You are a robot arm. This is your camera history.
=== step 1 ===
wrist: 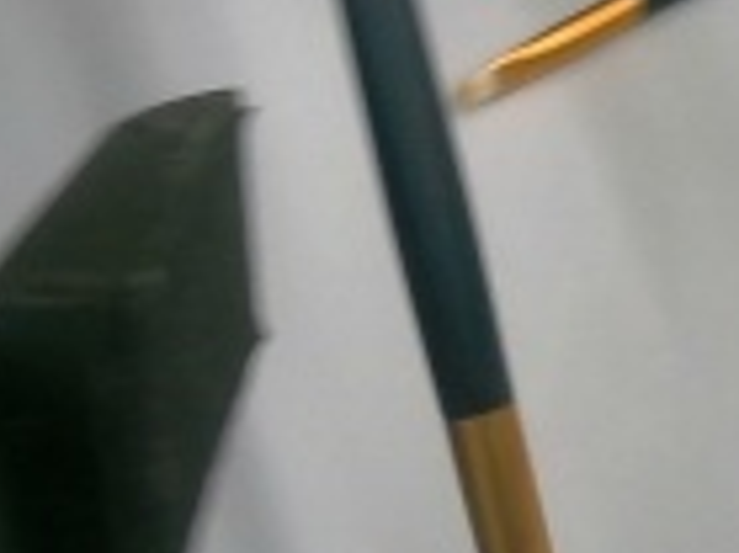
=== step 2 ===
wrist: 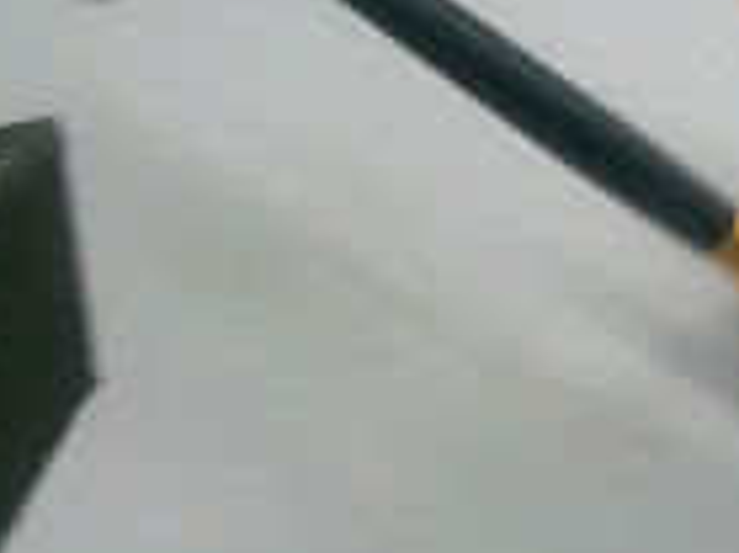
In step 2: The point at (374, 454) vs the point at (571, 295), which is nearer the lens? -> the point at (374, 454)
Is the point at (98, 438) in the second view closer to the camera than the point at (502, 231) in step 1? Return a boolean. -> false
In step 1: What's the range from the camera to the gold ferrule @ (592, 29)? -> approx. 22.2 cm
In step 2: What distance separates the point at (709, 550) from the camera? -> approx. 24.0 cm
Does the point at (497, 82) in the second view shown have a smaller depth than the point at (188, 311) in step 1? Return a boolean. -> false
